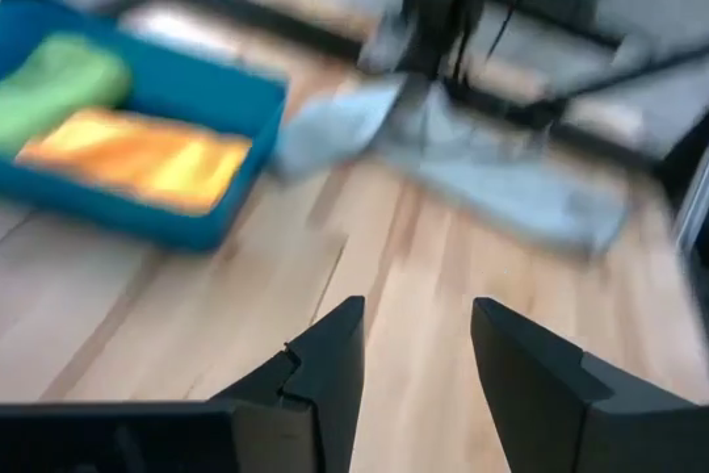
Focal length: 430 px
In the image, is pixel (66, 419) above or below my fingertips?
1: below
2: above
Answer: 1
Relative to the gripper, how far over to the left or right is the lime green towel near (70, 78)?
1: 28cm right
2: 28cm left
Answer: 2
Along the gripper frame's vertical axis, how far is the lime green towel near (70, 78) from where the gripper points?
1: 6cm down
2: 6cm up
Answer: 2
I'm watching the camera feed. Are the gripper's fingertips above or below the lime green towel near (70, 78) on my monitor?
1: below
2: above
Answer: 1
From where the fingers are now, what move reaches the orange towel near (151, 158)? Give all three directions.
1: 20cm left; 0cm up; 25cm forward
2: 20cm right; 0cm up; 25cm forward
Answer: 1
